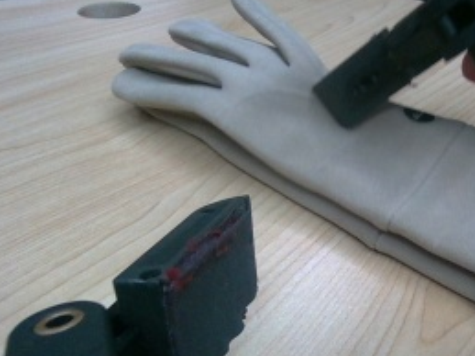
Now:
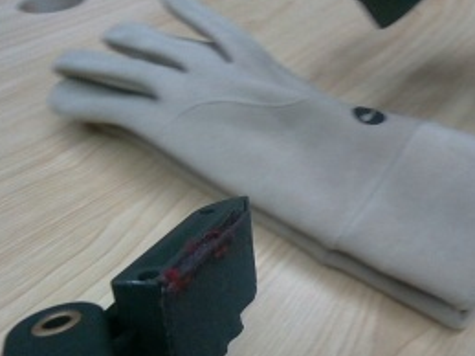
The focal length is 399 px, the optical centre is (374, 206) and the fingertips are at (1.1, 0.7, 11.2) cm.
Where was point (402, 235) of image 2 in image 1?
[451, 220]
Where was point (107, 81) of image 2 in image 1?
[171, 70]
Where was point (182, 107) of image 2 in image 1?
[244, 95]
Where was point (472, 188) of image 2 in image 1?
out of view
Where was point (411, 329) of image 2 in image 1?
[457, 314]
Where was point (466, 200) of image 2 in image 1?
out of view
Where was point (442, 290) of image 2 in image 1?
out of view
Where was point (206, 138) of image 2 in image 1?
[263, 125]
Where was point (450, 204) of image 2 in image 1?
out of view
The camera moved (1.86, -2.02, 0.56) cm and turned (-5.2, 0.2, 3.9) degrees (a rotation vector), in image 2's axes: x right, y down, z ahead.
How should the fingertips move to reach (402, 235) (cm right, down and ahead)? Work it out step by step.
In image 1: (451, 220)
Lens distortion: small
Without the rotation = (451, 220) rotated by (5.2, -0.2, -3.9) degrees = (449, 179)
Disparity in y = 179 − 235 = -56 px
Pixels from centre = 179 − 206 = -27 px
Depth = (focal length × move down − pixels from centre × move ahead) ÷ disparity = (399 × (-2.02) − (-27) × 0.56) ÷ (-56) = (-805.98 − (-15.12)) ÷ (-56) = -790.86 ÷ (-56) = 14.1 cm
Right of the camera = (x − centre x) × depth ÷ focal length = (402 − 374) × 14.1 ÷ 399 = 1.0 cm
Down from the camera = (y − centre y) × depth ÷ focal length = (235 − 206) × 14.1 ÷ 399 = 1.0 cm
From the fingertips = (right, down, depth) − fingertips = (1.0, 1.0, 14.1) − (1.1, 0.7, 11.2) = (-0.1, 0.3, 2.9) cm
Between the fingers? no
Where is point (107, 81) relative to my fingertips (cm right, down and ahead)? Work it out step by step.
In image 1: (171, 70)
Lens distortion: small
Without the rotation = (171, 70) rotated by (5.2, -0.2, -3.9) degrees = (152, 43)
Disparity in x = 152 − 107 = 45 px
Pixels from centre = 152 − 374 = -222 px
Depth = (focal length × move right − pixels from centre × move ahead) ÷ disparity = (399 × 1.86 − (-222) × 0.56) ÷ 45 = (742.14 − (-124.32)) ÷ 45 = 866.46 ÷ 45 = 19.3 cm
Right of the camera ≈ -13.1 cm
Down from the camera ≈ -6.1 cm
From the fingertips = (right, down, depth) − fingertips = (-13.1, -6.1, 19.3) − (1.1, 0.7, 11.2) = (-14.2, -6.8, 8.1) cm
Between the fingers? no
